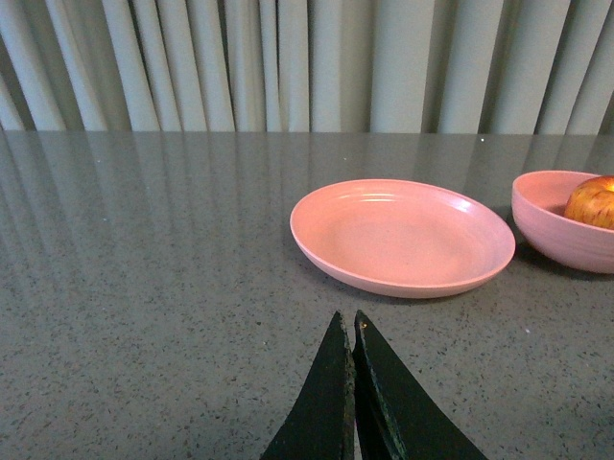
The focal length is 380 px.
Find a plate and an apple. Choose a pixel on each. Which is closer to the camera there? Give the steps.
Plate: pixel (403, 236), depth: about 36.5 cm
Apple: pixel (593, 200), depth: about 32.1 cm
Depths: 32.1 < 36.5
Answer: apple
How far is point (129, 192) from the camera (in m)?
0.471
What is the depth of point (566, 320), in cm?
27.2
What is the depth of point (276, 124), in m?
0.707
